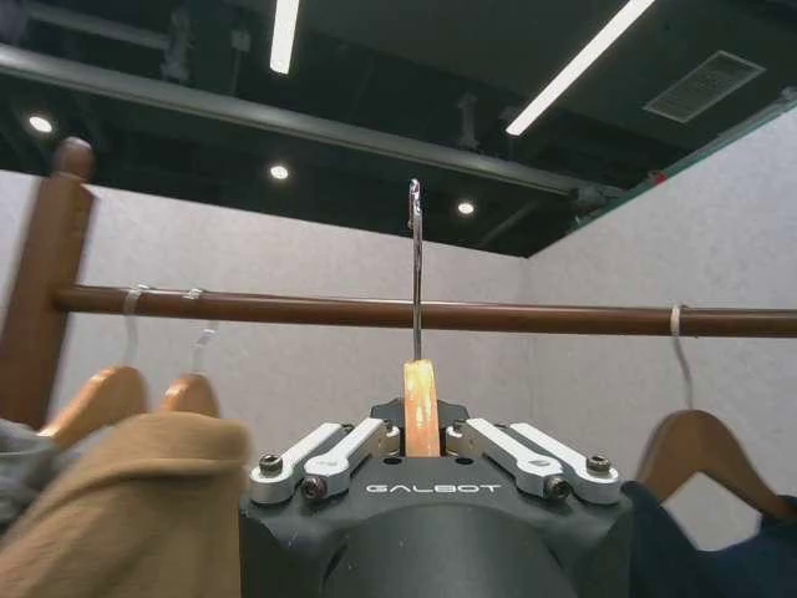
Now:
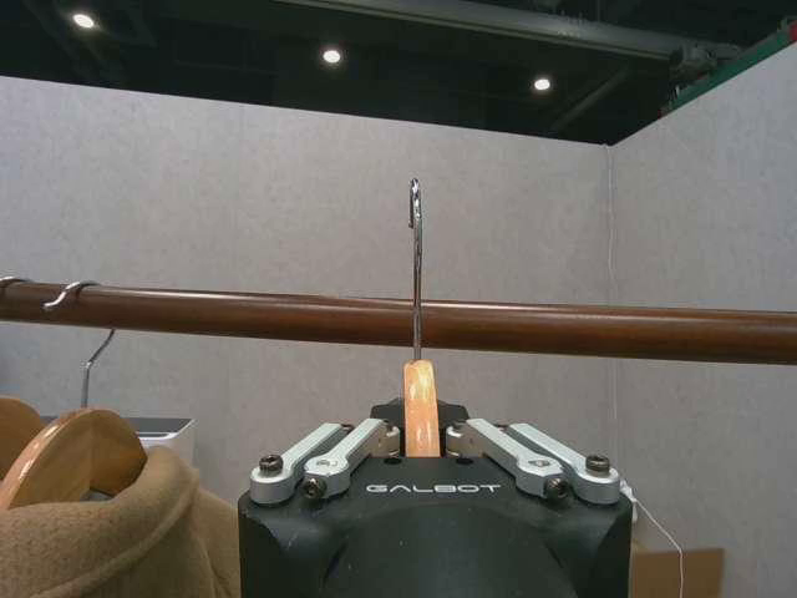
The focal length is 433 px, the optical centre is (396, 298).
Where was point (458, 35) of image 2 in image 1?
[398, 163]
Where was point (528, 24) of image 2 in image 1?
[456, 159]
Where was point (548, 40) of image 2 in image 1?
[472, 172]
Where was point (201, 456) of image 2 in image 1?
hidden
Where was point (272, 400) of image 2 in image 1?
hidden
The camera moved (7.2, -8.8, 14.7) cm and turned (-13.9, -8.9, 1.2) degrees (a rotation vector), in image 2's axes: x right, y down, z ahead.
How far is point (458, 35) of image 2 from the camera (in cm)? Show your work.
Match in image 1: (398, 163)
Lens distortion: small
With the camera's turn undone = (398, 163) rotated by (13.9, 8.9, -1.2) degrees = (466, 32)
Disparity in x = 466 - 458 = 8 px, too small to triangulate
Estimated depth: about 298.7 cm
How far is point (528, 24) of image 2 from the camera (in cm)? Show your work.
Match in image 1: (456, 159)
Lens distortion: small
With the camera's turn undone = (456, 159) rotated by (13.9, 8.9, -1.2) degrees = (534, 20)
Disparity in x = 534 - 528 = 6 px, too small to triangulate
Estimated depth: about 290.6 cm
